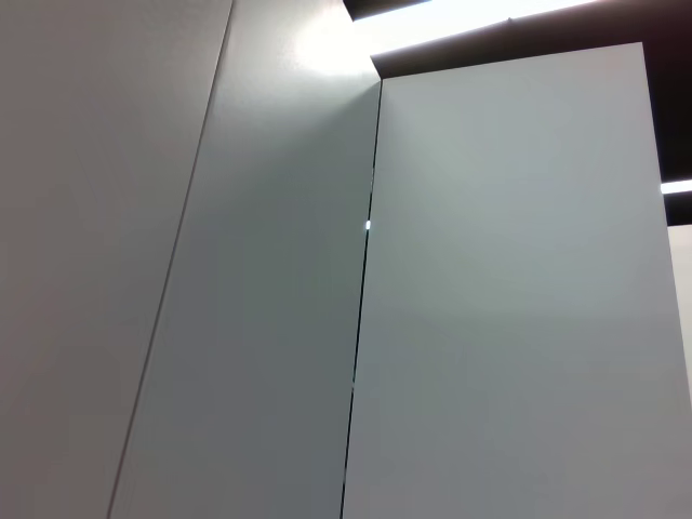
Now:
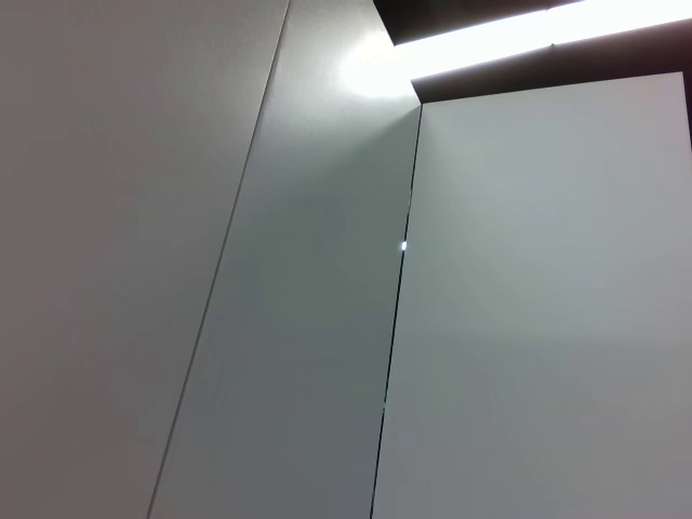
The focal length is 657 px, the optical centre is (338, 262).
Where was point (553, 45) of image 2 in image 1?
[510, 20]
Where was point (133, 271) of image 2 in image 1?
[77, 265]
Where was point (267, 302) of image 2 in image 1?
[226, 290]
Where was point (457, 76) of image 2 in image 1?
[418, 51]
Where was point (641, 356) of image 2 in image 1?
[607, 331]
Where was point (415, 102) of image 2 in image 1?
[375, 78]
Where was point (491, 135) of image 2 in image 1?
[453, 111]
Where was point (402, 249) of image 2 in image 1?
[367, 228]
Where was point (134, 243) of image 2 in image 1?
[77, 234]
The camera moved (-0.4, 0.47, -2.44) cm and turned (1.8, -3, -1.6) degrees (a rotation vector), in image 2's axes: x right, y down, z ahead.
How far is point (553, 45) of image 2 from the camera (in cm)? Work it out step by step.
Match in image 1: (510, 20)
Lens distortion: small
Corrected for the turn = (510, 20) rotated by (-1.8, 3, 1.6) degrees = (552, 45)
Disparity in x = 552 − 553 = -1 px, too small to triangulate
Depth by eye ≈ 302.8 cm
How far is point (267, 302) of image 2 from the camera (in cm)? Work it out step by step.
Match in image 1: (226, 290)
Lens distortion: small
Corrected for the turn = (226, 290) rotated by (-1.8, 3, 1.6) degrees = (260, 308)
Disparity in x = 260 − 267 = -7 px, too small to triangulate
Depth by eye ≈ 65.7 cm
